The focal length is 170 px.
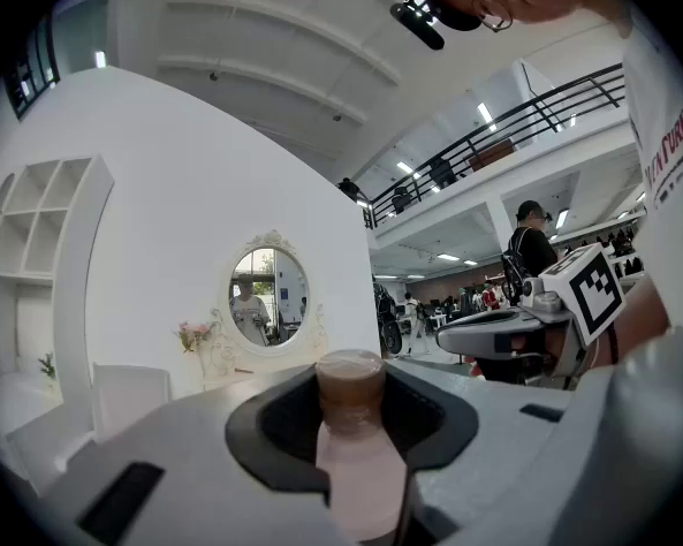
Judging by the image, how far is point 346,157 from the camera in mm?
4610

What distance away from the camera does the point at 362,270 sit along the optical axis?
1413 mm

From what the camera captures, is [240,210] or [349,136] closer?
[240,210]

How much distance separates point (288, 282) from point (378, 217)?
3.675 metres

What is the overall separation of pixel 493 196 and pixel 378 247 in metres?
2.460

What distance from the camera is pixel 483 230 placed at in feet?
10.834

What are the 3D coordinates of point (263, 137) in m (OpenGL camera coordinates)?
(-0.634, 1.098, -1.142)

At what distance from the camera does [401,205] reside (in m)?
3.701

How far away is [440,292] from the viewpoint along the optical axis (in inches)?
244.16

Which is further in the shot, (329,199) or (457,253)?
(457,253)

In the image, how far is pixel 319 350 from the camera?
102.3 centimetres

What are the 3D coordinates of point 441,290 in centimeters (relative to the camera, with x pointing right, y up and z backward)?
(390.3, -68.5, -619.6)

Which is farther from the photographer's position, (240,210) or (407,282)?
(407,282)

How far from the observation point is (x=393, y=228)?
359.4 centimetres

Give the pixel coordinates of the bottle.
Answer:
(361, 469)

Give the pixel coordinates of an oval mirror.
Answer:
[265,296]

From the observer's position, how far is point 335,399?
0.265 feet

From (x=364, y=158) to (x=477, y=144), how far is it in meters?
2.780

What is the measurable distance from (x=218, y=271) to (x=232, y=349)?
1.350 ft
